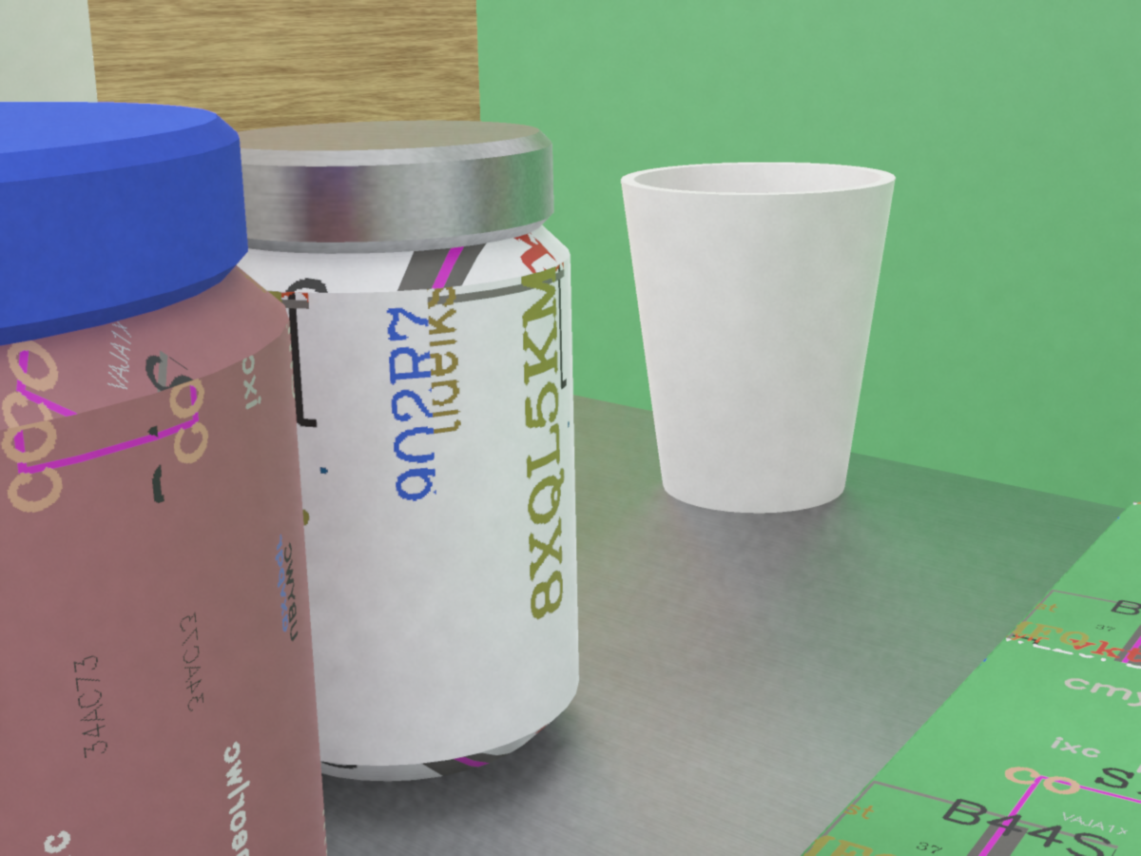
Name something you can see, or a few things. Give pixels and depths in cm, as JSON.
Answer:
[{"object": "jar", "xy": [426, 431], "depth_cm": 23.3}]

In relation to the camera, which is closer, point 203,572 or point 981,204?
point 203,572

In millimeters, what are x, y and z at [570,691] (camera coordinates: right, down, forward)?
(0, 45, 267)

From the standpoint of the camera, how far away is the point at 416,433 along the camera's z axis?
0.763 feet

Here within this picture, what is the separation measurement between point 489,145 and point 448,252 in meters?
0.02

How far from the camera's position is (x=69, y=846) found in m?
0.13

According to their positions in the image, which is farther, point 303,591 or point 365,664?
point 365,664

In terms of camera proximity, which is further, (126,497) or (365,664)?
(365,664)

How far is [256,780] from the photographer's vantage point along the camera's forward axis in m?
0.15

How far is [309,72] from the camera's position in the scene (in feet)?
10.17

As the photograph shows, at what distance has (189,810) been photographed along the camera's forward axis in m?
0.14

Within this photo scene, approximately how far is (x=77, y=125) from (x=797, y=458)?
254 millimetres

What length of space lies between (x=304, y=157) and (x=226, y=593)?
0.335 ft

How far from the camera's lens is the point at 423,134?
247 mm

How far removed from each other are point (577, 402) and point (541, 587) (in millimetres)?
234

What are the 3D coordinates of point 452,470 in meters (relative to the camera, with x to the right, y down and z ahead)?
(-0.018, 0.006, 0.236)

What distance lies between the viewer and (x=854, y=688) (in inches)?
11.17

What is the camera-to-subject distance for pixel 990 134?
75.0cm
